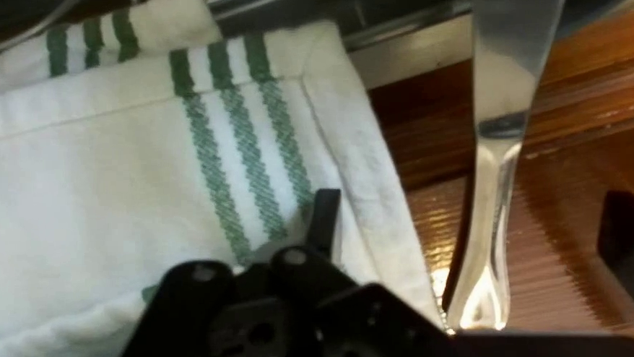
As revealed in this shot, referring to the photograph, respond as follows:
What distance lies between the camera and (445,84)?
6.47 inches

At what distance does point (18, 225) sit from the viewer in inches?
6.84

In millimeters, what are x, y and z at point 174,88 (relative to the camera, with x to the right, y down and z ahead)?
(-42, -27, 161)

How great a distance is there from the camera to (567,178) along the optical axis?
16.8 cm

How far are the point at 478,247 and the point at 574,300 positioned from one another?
78mm

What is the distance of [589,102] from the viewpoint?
0.155m

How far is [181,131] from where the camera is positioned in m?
0.162

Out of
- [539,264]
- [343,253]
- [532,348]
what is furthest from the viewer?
[539,264]

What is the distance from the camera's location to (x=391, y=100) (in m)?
0.167

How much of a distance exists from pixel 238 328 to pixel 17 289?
0.099m

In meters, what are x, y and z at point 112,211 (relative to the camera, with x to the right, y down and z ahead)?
(-0.062, 0.010, 0.169)

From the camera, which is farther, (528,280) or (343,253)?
(528,280)

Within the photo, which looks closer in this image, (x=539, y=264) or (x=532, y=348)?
(x=532, y=348)

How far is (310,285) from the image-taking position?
0.356ft

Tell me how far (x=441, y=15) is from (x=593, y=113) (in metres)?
0.055

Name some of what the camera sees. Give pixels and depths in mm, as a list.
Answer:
- silver knife (525, 45): 123 mm
- green-striped towel (84, 161): 168 mm

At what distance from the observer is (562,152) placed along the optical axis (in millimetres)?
160

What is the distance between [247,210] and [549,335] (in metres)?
0.096
